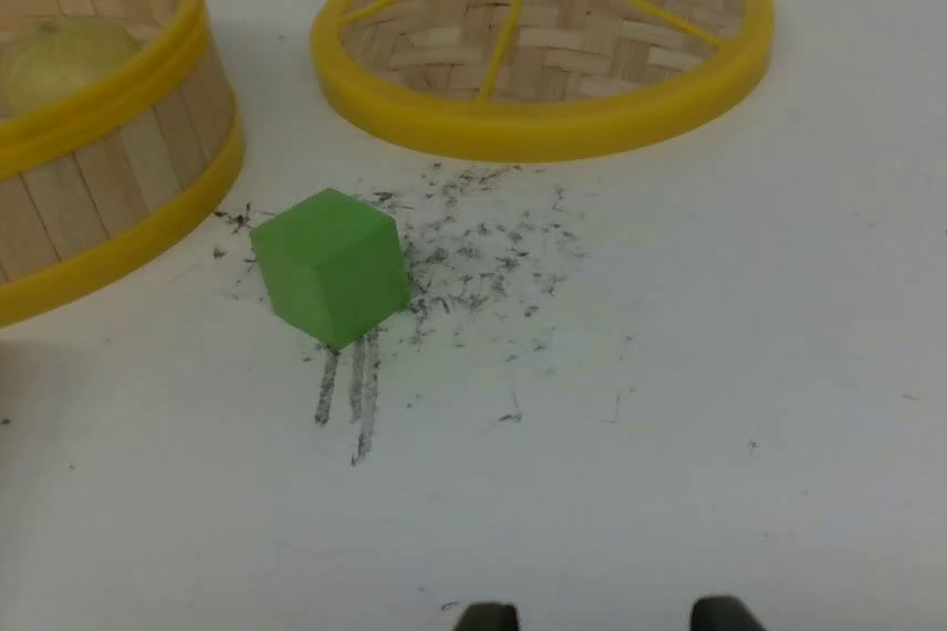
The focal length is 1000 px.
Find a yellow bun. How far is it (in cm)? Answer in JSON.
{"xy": [61, 61], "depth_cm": 37.7}
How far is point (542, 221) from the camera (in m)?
0.380
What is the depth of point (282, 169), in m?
0.417
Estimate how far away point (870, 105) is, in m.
0.434
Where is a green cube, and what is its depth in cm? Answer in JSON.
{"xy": [332, 277], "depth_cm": 31.4}
